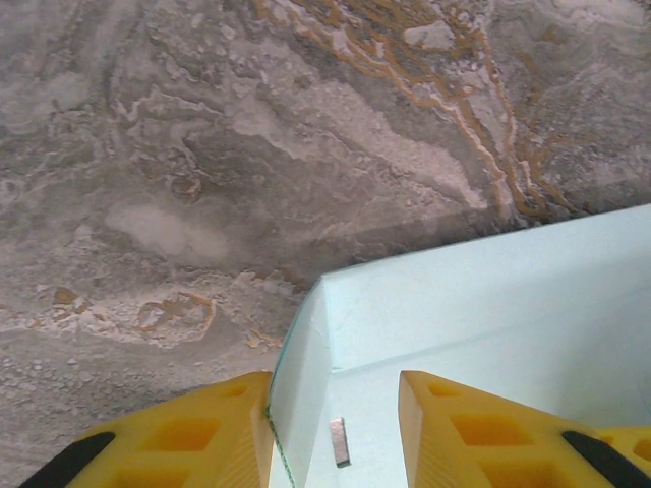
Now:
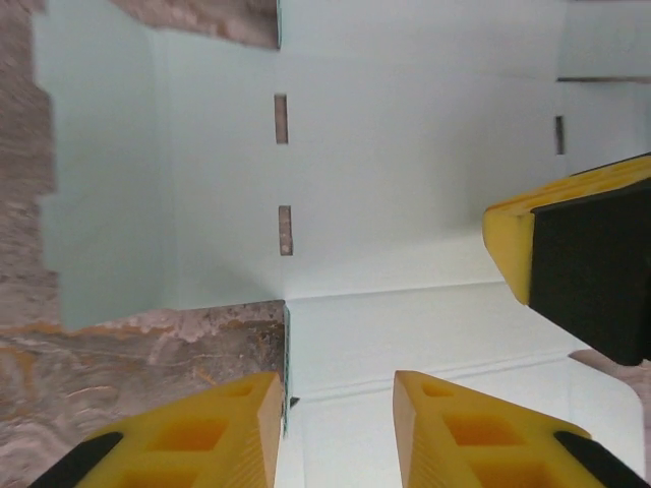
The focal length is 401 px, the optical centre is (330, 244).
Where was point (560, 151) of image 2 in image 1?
out of view
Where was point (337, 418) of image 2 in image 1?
out of view
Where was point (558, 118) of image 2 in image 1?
out of view
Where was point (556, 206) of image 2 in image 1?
moved
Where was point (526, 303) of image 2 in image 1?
out of view
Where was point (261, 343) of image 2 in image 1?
out of view
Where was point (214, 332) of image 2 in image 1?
out of view
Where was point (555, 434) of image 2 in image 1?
on the gripper
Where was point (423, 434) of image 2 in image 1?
on the gripper
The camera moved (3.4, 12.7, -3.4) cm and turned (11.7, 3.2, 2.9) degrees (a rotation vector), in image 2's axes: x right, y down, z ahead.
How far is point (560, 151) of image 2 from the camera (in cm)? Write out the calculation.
Match in image 1: out of view, so can't triangulate
Depth ≈ 20.7 cm
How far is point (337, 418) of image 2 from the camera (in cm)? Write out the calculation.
Match in image 1: out of view, so can't triangulate
Depth ≈ 16.8 cm
